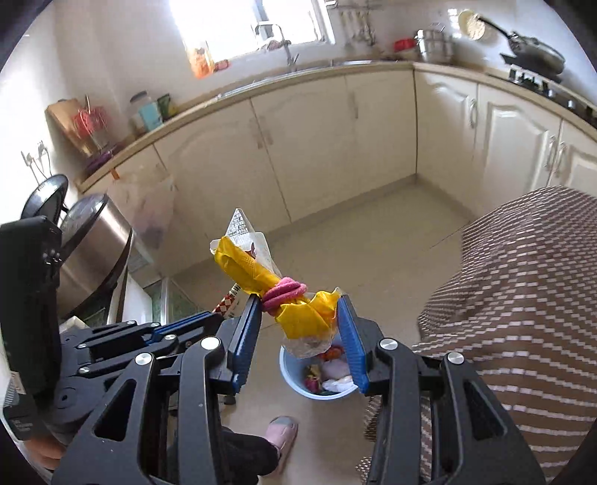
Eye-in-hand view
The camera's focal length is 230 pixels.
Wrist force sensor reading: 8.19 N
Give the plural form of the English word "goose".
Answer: The plural of "goose" is "geese".
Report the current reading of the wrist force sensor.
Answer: The wrist force sensor reads 8.19 N.
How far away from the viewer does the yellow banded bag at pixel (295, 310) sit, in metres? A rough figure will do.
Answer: 0.11 meters
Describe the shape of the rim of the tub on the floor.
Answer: Round.
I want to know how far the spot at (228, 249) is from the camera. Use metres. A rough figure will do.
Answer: 0.12 meters
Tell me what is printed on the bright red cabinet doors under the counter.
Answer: The cabinet doors under the counter are not bright red; they are a plain off-white or cream.
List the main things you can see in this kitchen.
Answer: There are cabinets, a counter with a faucet, a stove with a pan, pots, a tub on the floor, a patterned brown cloth and a gripper holding a crumpled wrapper.
